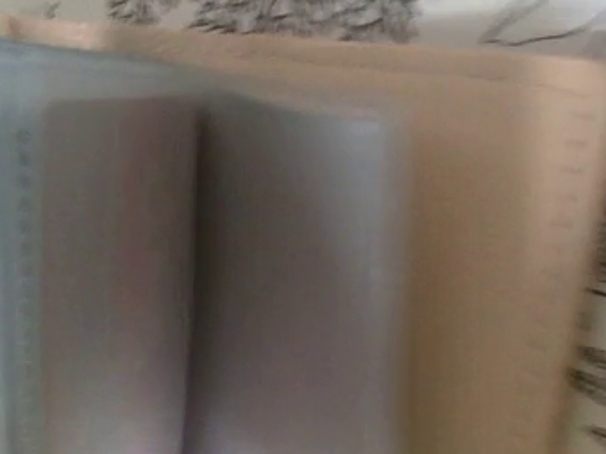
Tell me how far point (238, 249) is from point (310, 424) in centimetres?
2.8

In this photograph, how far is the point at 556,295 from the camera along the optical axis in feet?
0.270

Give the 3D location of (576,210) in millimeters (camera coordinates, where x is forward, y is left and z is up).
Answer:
(80, -32, 2)

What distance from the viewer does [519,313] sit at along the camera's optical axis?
8.5 cm

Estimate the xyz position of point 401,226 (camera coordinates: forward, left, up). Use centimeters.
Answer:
(9.1, -1.3, 0.0)

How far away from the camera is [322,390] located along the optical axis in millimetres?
98

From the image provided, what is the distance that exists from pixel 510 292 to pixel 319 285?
0.026 metres

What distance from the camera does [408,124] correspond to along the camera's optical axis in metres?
0.090

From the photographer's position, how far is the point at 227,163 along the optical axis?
10.3cm

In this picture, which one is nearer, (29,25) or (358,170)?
(358,170)

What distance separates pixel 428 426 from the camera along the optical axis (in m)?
0.092

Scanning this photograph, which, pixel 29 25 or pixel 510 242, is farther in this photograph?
pixel 29 25

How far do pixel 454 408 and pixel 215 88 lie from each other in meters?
0.057

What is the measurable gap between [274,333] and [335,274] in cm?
1.5

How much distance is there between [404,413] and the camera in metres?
0.094

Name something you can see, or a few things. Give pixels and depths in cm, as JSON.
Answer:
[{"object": "pale inner sleeve", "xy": [281, 411], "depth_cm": 10.3}]

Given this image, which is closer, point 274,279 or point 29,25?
point 274,279

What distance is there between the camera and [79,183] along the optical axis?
85mm
